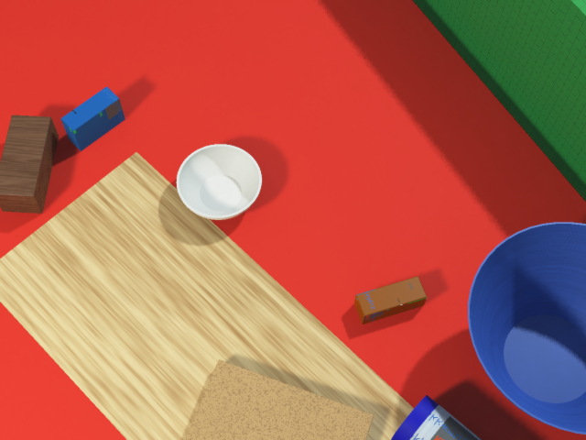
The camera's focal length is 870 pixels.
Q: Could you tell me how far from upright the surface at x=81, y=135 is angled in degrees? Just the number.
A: 0
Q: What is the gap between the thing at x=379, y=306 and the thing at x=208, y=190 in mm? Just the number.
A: 155
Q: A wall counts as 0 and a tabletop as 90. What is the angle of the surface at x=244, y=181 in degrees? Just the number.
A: 49
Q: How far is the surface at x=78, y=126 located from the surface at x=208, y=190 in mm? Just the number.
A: 166
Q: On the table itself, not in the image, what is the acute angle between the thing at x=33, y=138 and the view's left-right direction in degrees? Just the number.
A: 87
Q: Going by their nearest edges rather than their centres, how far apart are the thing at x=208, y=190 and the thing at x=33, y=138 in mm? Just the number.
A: 153
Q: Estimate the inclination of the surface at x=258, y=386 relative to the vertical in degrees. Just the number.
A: 90
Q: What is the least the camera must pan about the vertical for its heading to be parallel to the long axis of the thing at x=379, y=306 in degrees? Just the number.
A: 70
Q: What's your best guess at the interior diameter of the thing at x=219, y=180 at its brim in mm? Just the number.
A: 91
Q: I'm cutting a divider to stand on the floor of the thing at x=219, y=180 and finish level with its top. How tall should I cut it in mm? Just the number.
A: 29
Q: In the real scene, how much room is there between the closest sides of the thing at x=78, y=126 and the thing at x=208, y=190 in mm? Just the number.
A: 110
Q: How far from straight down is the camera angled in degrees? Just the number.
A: 28
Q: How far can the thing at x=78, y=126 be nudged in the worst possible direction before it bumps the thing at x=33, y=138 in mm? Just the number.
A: 12
